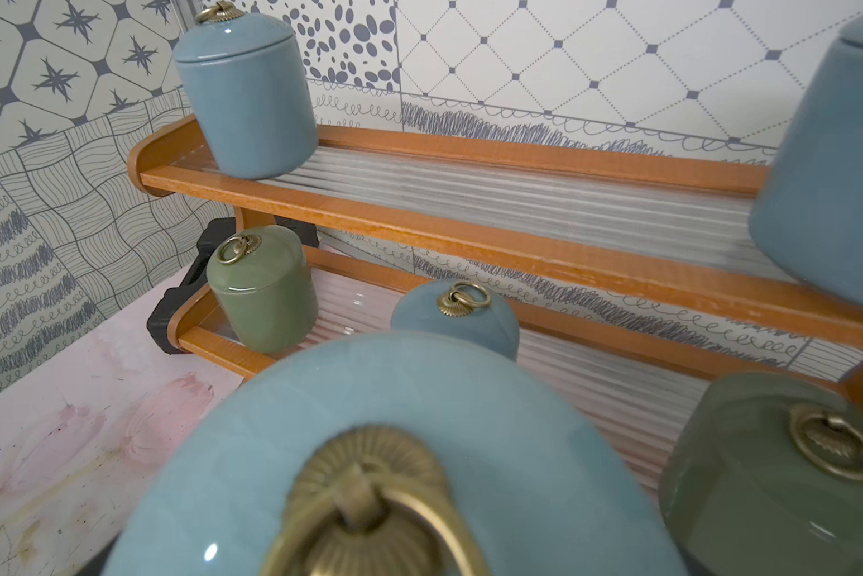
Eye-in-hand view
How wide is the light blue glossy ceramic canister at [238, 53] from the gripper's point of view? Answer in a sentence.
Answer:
I'd estimate 72 millimeters.
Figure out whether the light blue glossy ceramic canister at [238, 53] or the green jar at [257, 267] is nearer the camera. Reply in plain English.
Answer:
The light blue glossy ceramic canister, by the look of it.
